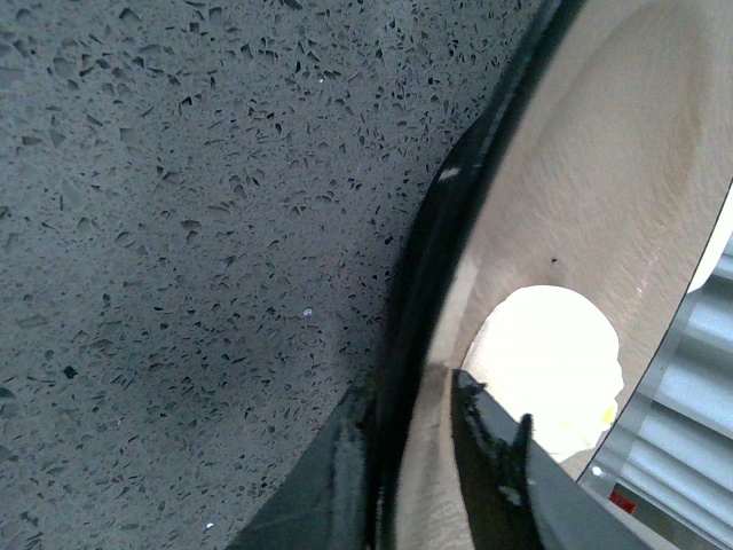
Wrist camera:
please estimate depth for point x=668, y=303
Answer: 21.9 cm.
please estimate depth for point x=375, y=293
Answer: 14.1 cm.
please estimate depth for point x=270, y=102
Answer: 9.7 cm.
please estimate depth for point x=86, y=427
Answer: 9.6 cm.
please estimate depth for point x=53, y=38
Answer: 7.0 cm.
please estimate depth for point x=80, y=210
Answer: 8.0 cm.
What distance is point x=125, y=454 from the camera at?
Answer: 10.4 cm.
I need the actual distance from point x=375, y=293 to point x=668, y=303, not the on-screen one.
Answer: 16.4 cm.
